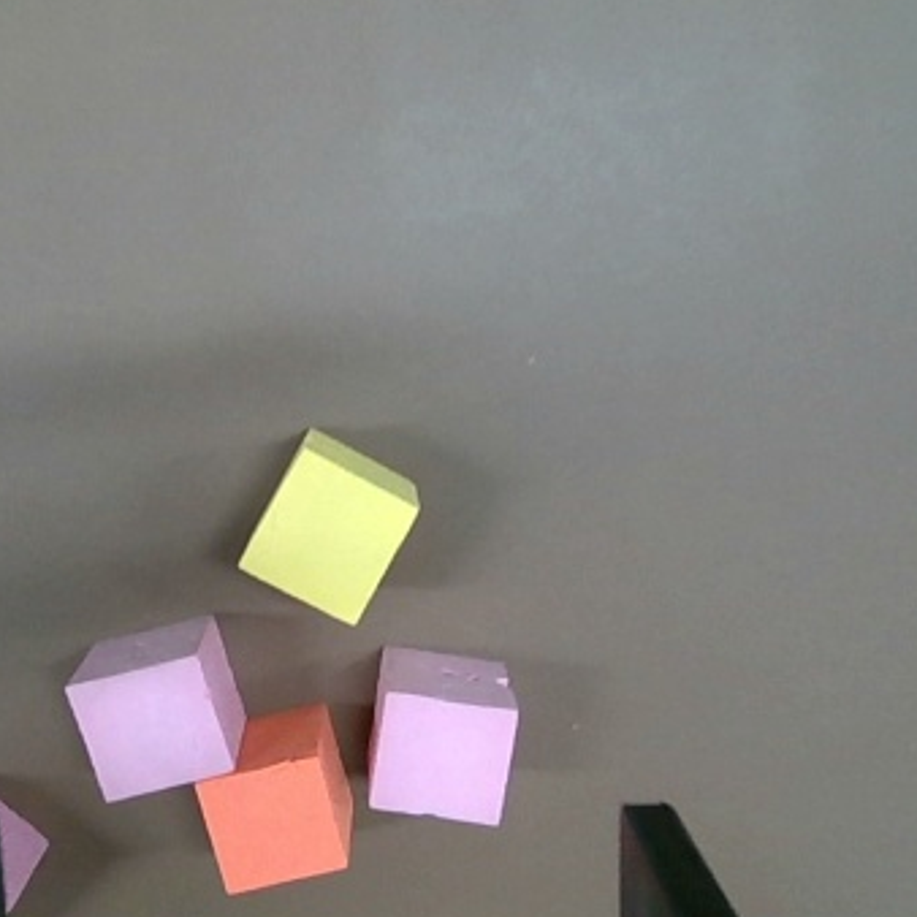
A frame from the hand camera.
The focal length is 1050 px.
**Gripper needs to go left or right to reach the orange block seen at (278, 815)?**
Left.

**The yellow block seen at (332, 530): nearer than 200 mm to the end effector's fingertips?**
No.

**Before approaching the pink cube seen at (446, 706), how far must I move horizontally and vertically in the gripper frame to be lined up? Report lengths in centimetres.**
Right by 4.2 cm and down by 9.8 cm.

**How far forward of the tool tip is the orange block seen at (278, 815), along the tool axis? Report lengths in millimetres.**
Approximately 306 mm.

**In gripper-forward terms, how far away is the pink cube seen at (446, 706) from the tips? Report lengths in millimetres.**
Approximately 304 mm.

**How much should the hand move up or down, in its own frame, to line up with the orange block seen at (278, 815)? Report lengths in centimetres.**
Down by 15.1 cm.

